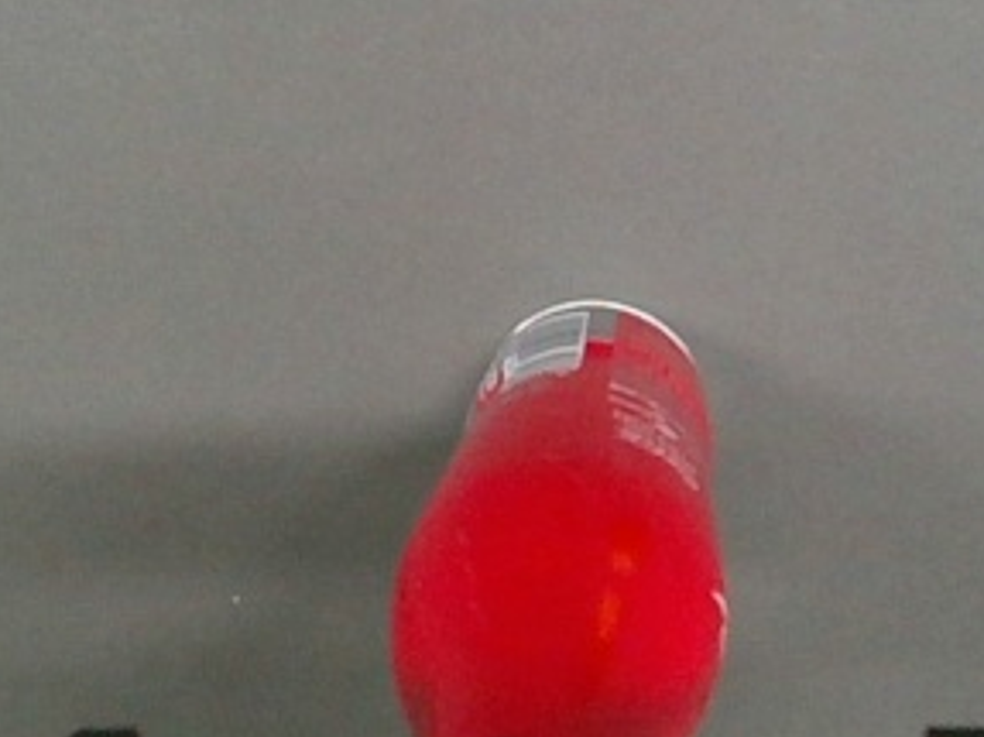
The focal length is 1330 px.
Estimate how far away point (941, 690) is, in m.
0.325
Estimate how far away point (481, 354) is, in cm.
30.8
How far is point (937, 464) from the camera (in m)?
0.313
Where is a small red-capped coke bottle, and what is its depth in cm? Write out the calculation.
Pixel: (553, 659)
Endpoints: (397, 683), (708, 706)
Size in pixels = sqrt((708 - 397)^2 + (706 - 683)^2) = 312 px
Physical size: about 4.0 cm
Distance = focal length * physical size / size in pixels = 1330 * 4.0 / 312 = 17.1 cm
